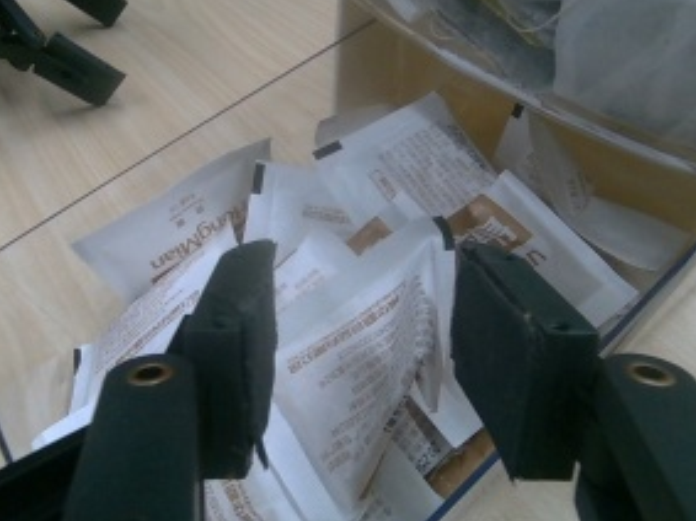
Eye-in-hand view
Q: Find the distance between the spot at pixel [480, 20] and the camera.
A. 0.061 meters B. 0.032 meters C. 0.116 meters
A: C
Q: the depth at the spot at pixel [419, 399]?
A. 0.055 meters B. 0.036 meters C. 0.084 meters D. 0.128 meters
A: D
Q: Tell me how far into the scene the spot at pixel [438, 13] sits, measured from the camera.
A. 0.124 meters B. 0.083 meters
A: A
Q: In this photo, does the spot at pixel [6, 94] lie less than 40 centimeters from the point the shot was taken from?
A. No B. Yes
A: B
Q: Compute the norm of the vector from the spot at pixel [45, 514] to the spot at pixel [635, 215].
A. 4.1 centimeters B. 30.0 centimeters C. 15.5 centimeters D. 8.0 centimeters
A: C
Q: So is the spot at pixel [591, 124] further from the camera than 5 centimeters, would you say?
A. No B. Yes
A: B
